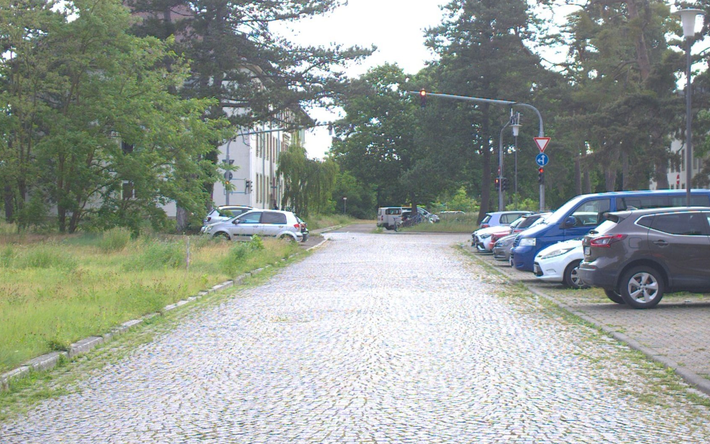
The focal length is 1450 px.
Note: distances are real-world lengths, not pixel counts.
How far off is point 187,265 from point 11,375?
62.1 feet

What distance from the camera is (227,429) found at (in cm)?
1021

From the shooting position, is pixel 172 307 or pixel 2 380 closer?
pixel 2 380

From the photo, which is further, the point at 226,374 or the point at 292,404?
the point at 226,374

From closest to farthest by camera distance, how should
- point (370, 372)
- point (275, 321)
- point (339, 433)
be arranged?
1. point (339, 433)
2. point (370, 372)
3. point (275, 321)

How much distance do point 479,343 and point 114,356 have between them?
416cm

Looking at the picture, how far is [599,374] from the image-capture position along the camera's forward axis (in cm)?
1401

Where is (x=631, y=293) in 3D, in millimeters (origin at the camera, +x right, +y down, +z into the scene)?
(4396, 1121, 23074)

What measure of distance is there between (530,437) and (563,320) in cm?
1202

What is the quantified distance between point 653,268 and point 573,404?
11.8 metres

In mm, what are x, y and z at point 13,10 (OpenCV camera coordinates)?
(-12309, -7547, 52339)

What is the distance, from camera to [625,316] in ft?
72.1

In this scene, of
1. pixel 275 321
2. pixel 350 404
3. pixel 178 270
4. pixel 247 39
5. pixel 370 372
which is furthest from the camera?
pixel 247 39

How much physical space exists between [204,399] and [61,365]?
275cm

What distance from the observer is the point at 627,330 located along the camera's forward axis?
1921cm

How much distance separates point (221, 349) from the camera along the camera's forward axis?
16239mm

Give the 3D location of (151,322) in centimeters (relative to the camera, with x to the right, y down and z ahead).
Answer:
(-278, 136, 1988)

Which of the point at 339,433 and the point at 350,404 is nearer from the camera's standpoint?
the point at 339,433

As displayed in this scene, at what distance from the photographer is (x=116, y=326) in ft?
59.9

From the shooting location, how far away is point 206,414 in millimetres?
11198

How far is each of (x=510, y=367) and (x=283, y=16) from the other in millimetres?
64367

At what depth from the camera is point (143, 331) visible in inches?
728

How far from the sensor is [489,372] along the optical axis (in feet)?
45.5
